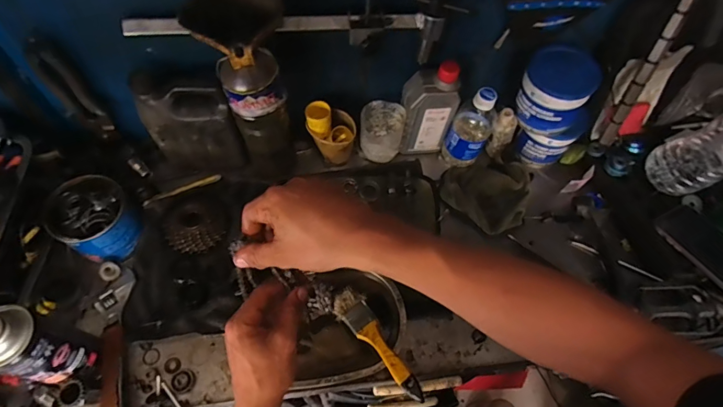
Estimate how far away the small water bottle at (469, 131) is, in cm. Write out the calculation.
Edge pixels: (494, 89), (450, 165)
Real span parallel to the image plane ≈ 14.3 cm
Apparent span = √((494 − 450)² + (165 − 89)²) = 88 px
Focal length ≈ 420 px
Depth = focal length × real span ÷ apparent span = 420 × 14.3 ÷ 88 = 68.2 cm
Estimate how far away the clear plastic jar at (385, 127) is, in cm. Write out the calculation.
Edge pixels: (382, 100), (382, 163)
Real span parallel to the image plane ≈ 10.6 cm
Apparent span = 163 − 100 = 63 px
Depth = focal length × real span ÷ apparent span = 420 × 10.6 ÷ 63 = 70.7 cm
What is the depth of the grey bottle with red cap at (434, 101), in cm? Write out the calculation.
Edge pixels: (430, 68), (429, 153)
Real span parallel to the image plane ≈ 13.6 cm
Apparent span = √((430 − 429)² + (153 − 68)²) = 85 px
Depth = focal length × real span ÷ apparent span = 420 × 13.6 ÷ 85 = 67.2 cm
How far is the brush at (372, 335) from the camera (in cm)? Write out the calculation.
Edge pixels: (333, 297), (424, 397)
Real span parallel to the image plane ≈ 17.7 cm
Apparent span = √((424 − 333)² + (397 − 297)²) = 135 px
Depth = focal length × real span ÷ apparent span = 420 × 17.7 ÷ 135 = 55.1 cm
